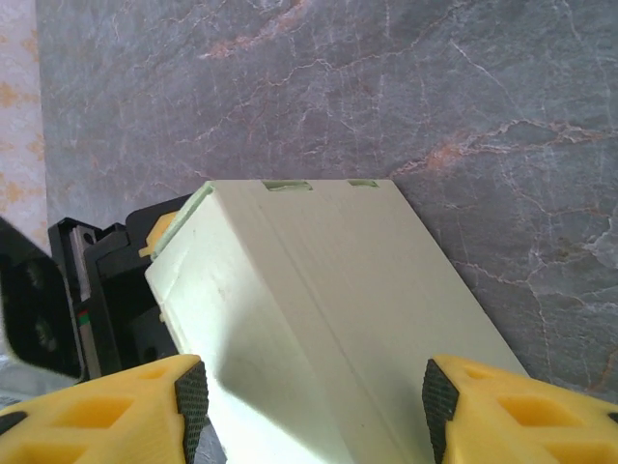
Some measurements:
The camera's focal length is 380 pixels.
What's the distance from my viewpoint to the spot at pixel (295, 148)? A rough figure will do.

21cm

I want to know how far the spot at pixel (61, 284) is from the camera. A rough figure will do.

14cm

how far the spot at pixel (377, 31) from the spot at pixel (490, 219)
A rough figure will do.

10cm

